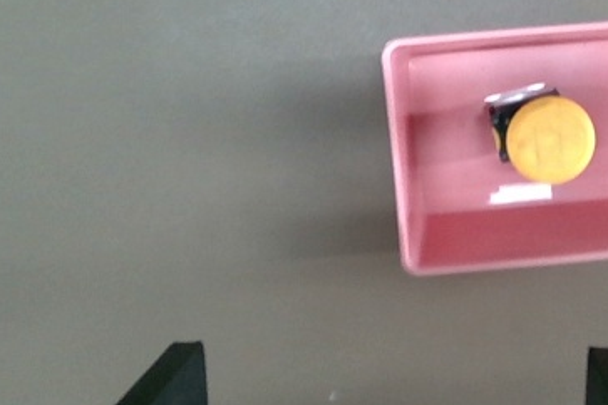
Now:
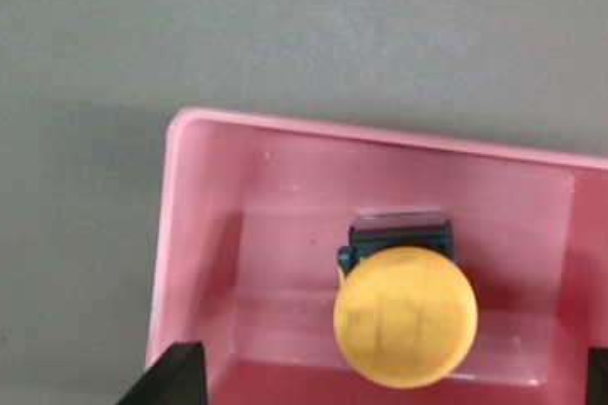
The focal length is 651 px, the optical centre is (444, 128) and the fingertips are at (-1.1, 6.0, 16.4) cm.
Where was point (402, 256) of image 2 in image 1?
[541, 103]
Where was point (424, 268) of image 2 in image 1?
[557, 106]
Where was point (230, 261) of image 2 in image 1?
[412, 149]
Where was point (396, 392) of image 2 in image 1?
[543, 207]
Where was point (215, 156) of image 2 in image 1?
[401, 74]
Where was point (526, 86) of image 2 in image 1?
out of view
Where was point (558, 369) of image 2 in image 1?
out of view
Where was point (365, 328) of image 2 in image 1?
[529, 150]
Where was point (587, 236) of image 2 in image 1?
out of view
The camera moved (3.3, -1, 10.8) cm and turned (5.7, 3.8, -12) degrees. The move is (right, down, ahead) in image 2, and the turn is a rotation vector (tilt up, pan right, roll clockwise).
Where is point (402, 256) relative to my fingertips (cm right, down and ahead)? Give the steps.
Match in image 1: (541, 103)
Lens distortion: small
Without the rotation = (541, 103) rotated by (-5.7, -3.8, 12) degrees = (494, 183)
Shift in x = 494 - 402 = 92 px
Pixels from centre = 494 - 444 = 50 px
Depth = (focal length · move right - pixels from centre · move ahead) / shift = (651 · 3.3 - 50 · 10.8) / 92 = (2148.3 - 540) / 92 = 1608.3 / 92 = 17.5 cm
Right of the camera = (x - centre x) · depth / focal length = (402 - 444) · 17.5 / 651 = -1.1 cm
Down from the camera = (y - centre y) · depth / focal length = (256 - 128) · 17.5 / 651 = 3.4 cm
From the fingertips = (right, down, depth) - fingertips = (-1.1, 3.4, 17.5) - (-1.1, 6.0, 16.4) = (0.0, -2.6, 1.1) cm
Between the fingers? no
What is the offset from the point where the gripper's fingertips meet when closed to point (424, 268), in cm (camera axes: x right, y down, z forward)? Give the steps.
Match in image 1: (557, 106)
Lens distortion: small
Without the rotation = (557, 106) rotated by (-5.7, -3.8, 12) degrees = (509, 190)
Shift in x = 509 - 424 = 85 px
Pixels from centre = 509 - 444 = 65 px
Depth = (focal length · move right - pixels from centre · move ahead) / shift = (651 · 3.3 - 65 · 10.8) / 85 = (2148.3 - 702) / 85 = 1446.3 / 85 = 17.0 cm
Right of the camera = (x - centre x) · depth / focal length = (424 - 444) · 17.0 / 651 = -0.5 cm
Down from the camera = (y - centre y) · depth / focal length = (268 - 128) · 17.0 / 651 = 3.7 cm
From the fingertips = (right, down, depth) - fingertips = (-0.5, 3.7, 17.0) - (-1.1, 6.0, 16.4) = (0.6, -2.3, 0.6) cm
Between the fingers? no
